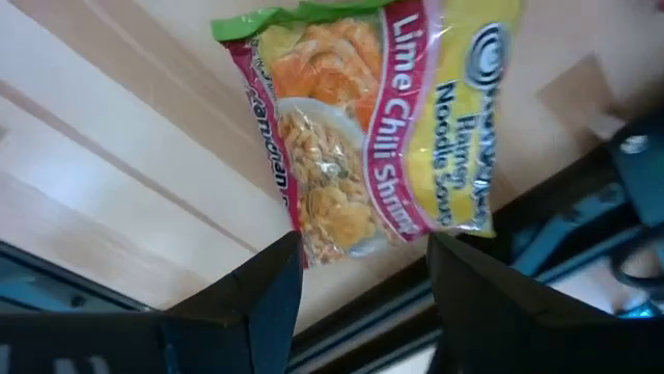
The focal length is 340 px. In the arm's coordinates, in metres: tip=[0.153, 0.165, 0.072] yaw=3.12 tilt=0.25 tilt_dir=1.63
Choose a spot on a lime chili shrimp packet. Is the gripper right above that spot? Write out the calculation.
Lime chili shrimp packet: at (363, 124)
Spot straight below the gripper: (358, 169)
Error right in the image: about 0.002 m
Error up in the image: about 0.021 m
Image right, in the arm's axes = (cos(yaw), sin(yaw)) = (cos(3.12), sin(3.12)) = (-1.000, 0.022)
Image up, in the arm's axes = (-sin(yaw), cos(yaw)) = (-0.022, -1.000)
Move = error right * image right + error up * image up = 0.002 * (-1.000, 0.022) + 0.021 * (-0.022, -1.000) = (-0.002, -0.021) m
New position = tip + move = (0.153, 0.165) + (-0.002, -0.021) = (0.151, 0.144) m
Distance to move = sqrt((-0.002)^2 + (-0.021)^2) = 0.021 m
Lined up (within 0.02 m)? 0.021 >= 0.02, so no
